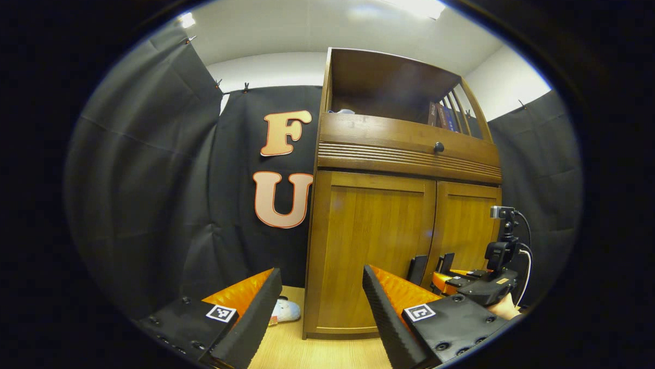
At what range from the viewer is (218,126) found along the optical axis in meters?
0.913

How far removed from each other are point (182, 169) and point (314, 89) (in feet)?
3.231

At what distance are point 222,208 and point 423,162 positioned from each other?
0.980 m

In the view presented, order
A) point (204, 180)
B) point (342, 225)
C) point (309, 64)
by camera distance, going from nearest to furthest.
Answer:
point (342, 225) → point (204, 180) → point (309, 64)

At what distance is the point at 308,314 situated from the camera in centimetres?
29.0

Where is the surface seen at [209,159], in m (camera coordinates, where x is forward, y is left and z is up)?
(0.861, 0.701, 0.178)

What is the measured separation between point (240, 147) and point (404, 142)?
0.921 m

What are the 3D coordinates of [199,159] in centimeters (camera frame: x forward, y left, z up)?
(77.6, 72.0, 16.8)

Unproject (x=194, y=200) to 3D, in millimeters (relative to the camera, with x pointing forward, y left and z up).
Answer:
(731, 715, -89)

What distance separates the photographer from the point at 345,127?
36.5 cm

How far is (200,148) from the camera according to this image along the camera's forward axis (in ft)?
2.569

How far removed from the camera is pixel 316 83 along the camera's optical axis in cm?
105.9

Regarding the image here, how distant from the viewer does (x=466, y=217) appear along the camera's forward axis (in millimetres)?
326

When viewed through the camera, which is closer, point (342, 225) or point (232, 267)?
point (342, 225)

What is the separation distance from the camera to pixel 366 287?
122 millimetres

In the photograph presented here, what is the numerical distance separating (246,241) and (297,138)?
0.742 metres

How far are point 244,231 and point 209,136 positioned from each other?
0.698m

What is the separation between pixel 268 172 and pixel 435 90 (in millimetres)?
1023

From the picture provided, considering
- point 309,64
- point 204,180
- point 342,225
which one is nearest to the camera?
point 342,225

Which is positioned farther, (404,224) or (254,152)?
(254,152)

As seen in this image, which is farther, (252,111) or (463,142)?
(252,111)

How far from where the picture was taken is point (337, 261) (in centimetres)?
30.9

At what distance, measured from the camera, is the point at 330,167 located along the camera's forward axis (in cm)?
34.7
